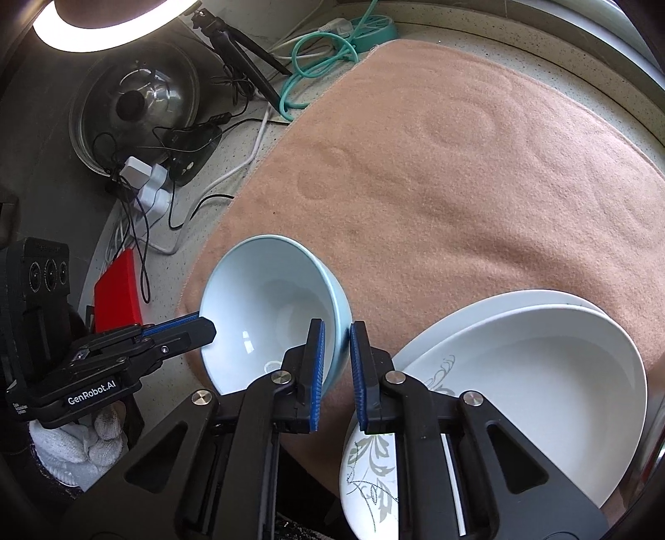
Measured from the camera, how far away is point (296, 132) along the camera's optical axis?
239 mm

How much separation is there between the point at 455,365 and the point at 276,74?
1.536 ft

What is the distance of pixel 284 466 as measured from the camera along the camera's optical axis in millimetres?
166

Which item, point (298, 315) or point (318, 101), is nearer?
point (298, 315)

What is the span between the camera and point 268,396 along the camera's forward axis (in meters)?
0.068

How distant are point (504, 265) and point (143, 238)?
20.50 inches

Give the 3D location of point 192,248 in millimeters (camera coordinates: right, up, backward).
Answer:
(-197, 20, -318)

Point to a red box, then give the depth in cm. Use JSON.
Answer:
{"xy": [118, 291], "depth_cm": 35.7}

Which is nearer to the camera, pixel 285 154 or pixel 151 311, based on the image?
pixel 285 154

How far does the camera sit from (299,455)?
0.531 ft

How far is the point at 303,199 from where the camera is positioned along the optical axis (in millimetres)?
219

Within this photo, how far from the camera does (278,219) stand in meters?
0.224

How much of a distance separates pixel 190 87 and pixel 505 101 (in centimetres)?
56.0

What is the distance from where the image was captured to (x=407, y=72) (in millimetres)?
212

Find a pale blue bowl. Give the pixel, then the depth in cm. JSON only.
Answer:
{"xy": [269, 308], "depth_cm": 17.0}

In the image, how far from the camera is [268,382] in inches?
2.93

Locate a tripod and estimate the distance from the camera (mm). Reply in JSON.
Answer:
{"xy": [240, 53], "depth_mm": 241}

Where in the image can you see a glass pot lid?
(136, 99)

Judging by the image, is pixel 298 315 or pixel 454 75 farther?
pixel 454 75

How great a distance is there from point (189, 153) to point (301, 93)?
0.225 metres

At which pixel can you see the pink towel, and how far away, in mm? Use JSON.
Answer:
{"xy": [457, 186], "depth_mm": 164}

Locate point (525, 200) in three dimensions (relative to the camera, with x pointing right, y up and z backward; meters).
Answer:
(0.135, 0.044, -0.140)
